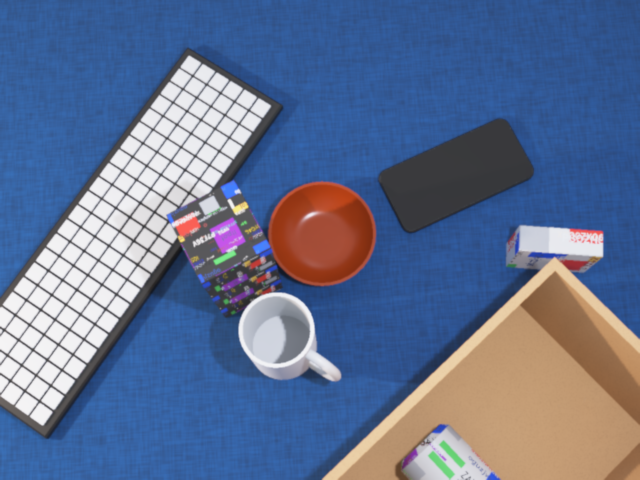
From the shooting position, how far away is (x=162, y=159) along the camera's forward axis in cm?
100.8

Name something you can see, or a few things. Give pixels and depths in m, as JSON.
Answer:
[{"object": "box", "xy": [226, 248], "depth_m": 0.812}]

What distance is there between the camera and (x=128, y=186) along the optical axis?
3.284ft

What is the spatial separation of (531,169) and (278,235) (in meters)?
0.285

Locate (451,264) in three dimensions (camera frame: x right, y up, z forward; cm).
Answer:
(14.1, -2.6, 99.0)

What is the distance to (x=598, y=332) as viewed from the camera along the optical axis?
84.0 cm

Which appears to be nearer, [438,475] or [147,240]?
[438,475]

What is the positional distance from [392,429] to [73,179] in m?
0.441

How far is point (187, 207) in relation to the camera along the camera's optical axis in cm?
82.2

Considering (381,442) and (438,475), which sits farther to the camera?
(381,442)

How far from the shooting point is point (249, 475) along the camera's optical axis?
0.940m

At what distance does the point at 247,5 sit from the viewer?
3.513 ft

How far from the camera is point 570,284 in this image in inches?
31.90

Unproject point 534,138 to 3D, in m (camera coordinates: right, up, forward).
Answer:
(0.238, 0.113, 1.024)

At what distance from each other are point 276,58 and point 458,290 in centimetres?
33.5

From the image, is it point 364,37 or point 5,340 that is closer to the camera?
point 5,340

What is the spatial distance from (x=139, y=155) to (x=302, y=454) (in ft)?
1.200

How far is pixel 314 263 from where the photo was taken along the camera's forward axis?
98.9 cm
